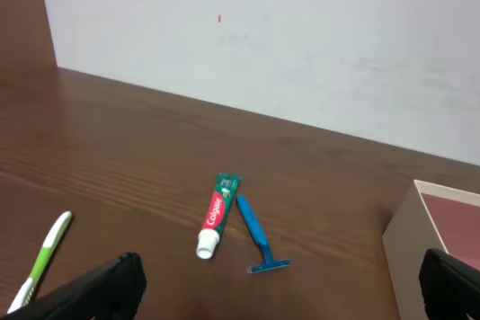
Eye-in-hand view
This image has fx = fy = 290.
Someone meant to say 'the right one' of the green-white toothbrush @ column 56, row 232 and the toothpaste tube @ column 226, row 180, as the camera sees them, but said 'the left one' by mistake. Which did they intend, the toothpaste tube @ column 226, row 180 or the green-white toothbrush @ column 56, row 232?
The toothpaste tube.
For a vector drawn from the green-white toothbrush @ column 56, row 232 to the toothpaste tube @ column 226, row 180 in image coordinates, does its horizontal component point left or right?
Right.
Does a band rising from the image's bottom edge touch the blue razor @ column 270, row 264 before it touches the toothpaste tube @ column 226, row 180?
Yes.
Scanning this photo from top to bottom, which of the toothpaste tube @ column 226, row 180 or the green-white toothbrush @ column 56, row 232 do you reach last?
The green-white toothbrush.
